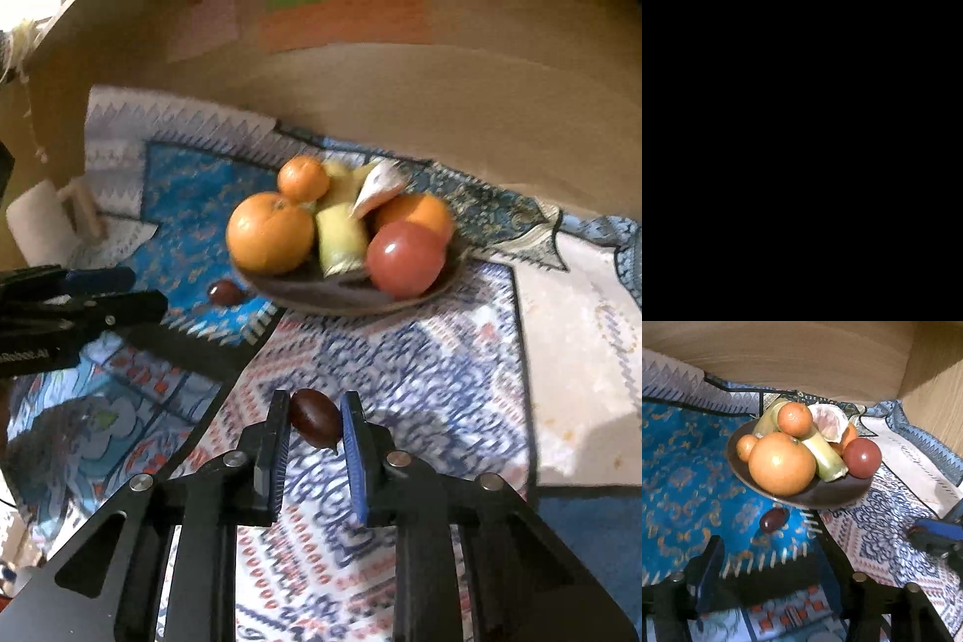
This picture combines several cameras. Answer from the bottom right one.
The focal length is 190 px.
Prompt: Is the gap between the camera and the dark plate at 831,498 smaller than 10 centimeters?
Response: no

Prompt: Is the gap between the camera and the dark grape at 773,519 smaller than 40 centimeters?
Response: yes

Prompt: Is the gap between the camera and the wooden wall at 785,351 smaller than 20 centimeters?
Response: no

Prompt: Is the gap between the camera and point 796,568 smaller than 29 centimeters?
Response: yes

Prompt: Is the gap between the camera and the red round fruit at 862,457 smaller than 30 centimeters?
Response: yes

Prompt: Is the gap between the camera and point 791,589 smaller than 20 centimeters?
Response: yes

